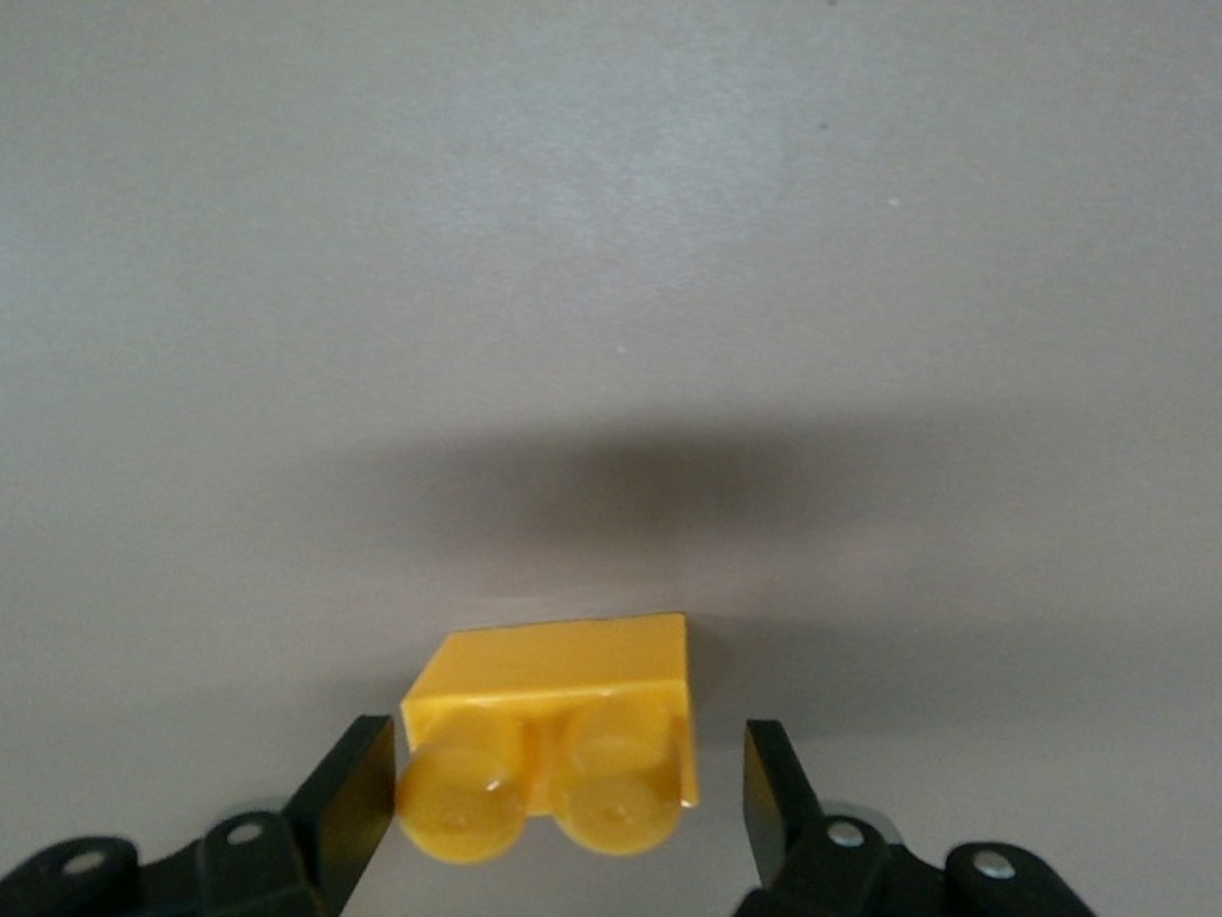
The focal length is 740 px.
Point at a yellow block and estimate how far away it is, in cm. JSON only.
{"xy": [562, 721], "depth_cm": 15.9}
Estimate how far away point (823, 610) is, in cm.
19.0
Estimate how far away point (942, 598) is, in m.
0.188
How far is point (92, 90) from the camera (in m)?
0.172
